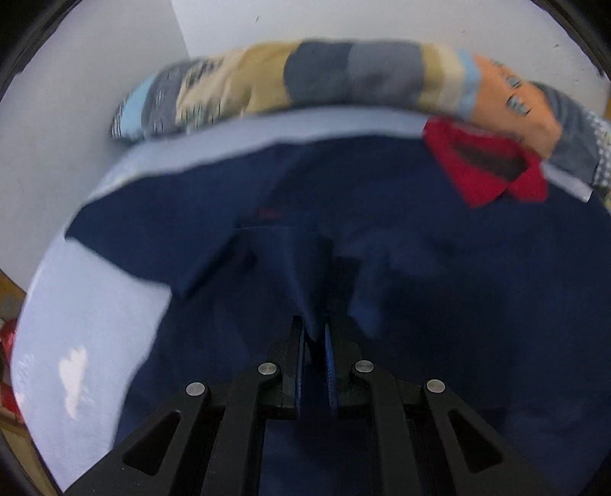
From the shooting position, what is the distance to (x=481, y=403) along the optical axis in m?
0.107

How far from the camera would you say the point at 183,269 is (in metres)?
0.229

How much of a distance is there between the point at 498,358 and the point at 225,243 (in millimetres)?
272

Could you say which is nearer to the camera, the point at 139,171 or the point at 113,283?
the point at 113,283

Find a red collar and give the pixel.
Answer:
[489,171]

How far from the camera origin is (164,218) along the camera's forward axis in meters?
0.295

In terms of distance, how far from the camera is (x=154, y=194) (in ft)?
1.125

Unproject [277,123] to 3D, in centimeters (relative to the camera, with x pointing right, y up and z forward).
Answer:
(-5.7, 26.8, 39.3)

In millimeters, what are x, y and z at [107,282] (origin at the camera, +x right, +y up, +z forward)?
(-301, -30, 258)

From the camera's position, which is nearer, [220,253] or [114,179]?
[220,253]

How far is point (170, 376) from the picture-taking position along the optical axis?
161 millimetres

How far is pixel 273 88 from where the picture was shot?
34.4 centimetres

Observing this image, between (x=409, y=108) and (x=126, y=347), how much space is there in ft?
1.702

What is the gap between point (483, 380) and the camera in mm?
117

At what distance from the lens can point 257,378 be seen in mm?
72

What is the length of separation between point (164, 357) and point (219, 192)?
8.93 inches

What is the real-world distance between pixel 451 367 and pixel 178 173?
1.597 feet

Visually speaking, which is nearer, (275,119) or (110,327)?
(110,327)
